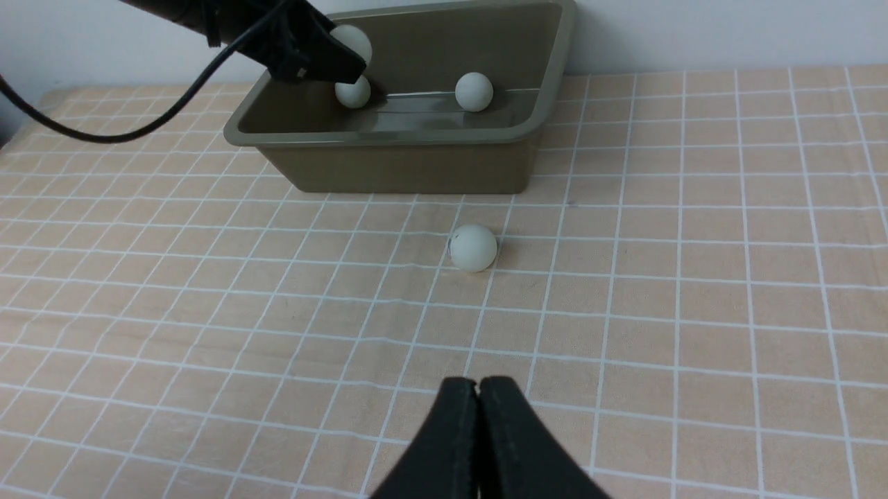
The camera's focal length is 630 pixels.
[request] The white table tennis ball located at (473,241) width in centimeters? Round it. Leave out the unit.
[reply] 4
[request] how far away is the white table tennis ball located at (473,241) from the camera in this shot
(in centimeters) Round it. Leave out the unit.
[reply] 50
